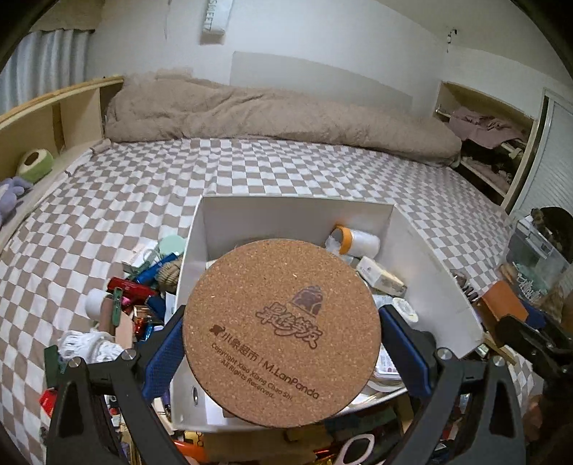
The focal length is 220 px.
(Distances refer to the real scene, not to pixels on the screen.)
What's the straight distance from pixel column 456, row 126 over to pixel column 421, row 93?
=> roughly 0.334 meters
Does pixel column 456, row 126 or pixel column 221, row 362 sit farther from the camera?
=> pixel column 456, row 126
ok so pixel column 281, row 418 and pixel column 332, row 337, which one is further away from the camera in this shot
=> pixel column 332, row 337
